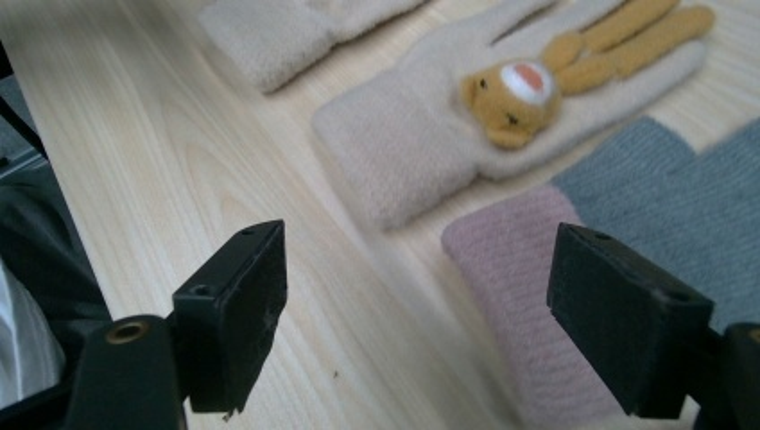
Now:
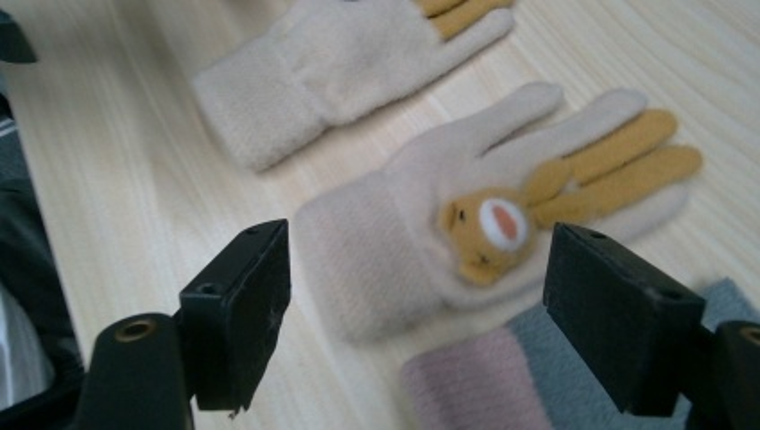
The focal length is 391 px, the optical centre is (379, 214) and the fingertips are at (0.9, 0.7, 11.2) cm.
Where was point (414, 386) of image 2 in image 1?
[461, 240]
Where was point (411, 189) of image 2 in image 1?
[427, 75]
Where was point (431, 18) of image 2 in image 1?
out of view
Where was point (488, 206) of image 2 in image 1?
[509, 66]
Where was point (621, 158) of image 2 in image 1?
[631, 26]
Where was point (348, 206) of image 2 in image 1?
[366, 98]
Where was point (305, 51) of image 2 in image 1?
out of view
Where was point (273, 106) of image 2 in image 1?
[279, 25]
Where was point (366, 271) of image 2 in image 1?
[393, 148]
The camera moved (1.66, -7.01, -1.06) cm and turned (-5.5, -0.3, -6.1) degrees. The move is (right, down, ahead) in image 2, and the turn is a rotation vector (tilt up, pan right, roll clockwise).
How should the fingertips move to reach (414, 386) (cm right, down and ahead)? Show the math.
Match in image 1: (461, 240)
Lens distortion: small
Corrected for the turn = (461, 240) rotated by (5.5, 0.3, 6.1) degrees = (462, 211)
Disparity in y = 211 − 386 = -175 px
Pixels from centre = 211 − 214 = -3 px
Depth = (focal length × move down − pixels from centre × move ahead) / disparity = (391 × (-7.01) − (-3) × (-1.06)) / (-175) = (-2740.91 − 3.18) / (-175) = -2744.09 / (-175) = 15.7 cm
Right of the camera = (x − centre x) × depth / focal length = (414 − 379) × 15.7 / 391 = 1.4 cm
Down from the camera = (y − centre y) × depth / focal length = (386 − 214) × 15.7 / 391 = 6.9 cm
From the fingertips = (right, down, depth) − fingertips = (1.4, 6.9, 15.7) − (0.9, 0.7, 11.2) = (0.5, 6.2, 4.5) cm
Between the fingers? no
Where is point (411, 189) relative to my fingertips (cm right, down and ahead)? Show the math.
Match in image 1: (427, 75)
Lens distortion: small
Corrected for the turn = (427, 75) rotated by (5.5, 0.3, 6.1) degrees = (448, 37)
Disparity in y = 37 − 189 = -152 px
Pixels from centre = 37 − 214 = -177 px
Depth = (focal length × move down − pixels from centre × move ahead) / disparity = (391 × (-7.01) − (-177) × (-1.06)) / (-152) = (-2740.91 − 187.62) / (-152) = -2928.53 / (-152) = 19.3 cm
Right of the camera = (x − centre x) × depth / focal length = (411 − 379) × 19.3 / 391 = 1.6 cm
Down from the camera = (y − centre y) × depth / focal length = (189 − 214) × 19.3 / 391 = -1.2 cm
From the fingertips = (right, down, depth) − fingertips = (1.6, -1.2, 19.3) − (0.9, 0.7, 11.2) = (0.7, -1.9, 8.1) cm
Between the fingers? no
